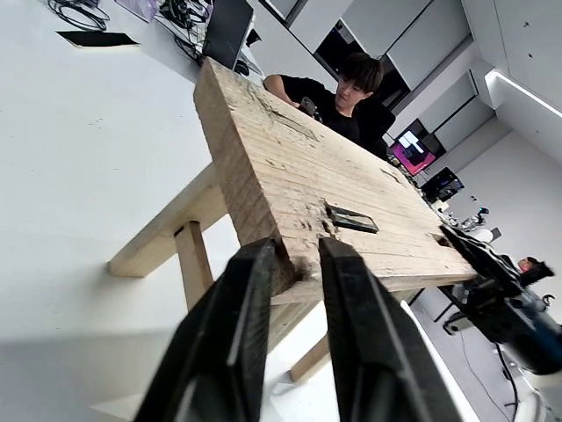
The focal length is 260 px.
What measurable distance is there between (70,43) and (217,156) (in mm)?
541

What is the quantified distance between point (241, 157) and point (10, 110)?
353 millimetres

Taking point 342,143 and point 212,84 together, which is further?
point 342,143

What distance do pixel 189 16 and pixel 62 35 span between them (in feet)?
2.172

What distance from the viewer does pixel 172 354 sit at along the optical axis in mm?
57

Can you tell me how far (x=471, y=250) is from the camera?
0.933 ft

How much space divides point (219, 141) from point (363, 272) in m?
0.106

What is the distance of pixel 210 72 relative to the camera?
158 millimetres

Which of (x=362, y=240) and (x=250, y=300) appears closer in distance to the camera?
(x=250, y=300)

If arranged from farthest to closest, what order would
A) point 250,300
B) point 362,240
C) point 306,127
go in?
point 306,127 > point 362,240 > point 250,300

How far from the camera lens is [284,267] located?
0.324 feet

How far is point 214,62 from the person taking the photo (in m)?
0.164

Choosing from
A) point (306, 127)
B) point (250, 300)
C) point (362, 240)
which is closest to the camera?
point (250, 300)

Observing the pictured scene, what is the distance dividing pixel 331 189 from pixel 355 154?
0.333 ft

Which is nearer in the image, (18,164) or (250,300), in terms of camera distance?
(250,300)

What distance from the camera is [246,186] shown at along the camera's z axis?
0.396 ft

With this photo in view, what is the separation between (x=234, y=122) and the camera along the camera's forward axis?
13.5cm

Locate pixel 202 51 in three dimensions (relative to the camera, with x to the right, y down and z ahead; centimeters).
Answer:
(-28.4, -59.0, 89.2)

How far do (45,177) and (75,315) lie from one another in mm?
158

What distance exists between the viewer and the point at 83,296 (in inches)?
9.23

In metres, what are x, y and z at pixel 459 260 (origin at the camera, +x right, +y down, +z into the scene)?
(0.173, 0.033, 0.268)

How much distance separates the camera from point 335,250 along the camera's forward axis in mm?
84

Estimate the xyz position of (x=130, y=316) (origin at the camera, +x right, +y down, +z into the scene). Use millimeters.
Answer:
(-147, 83, 250)
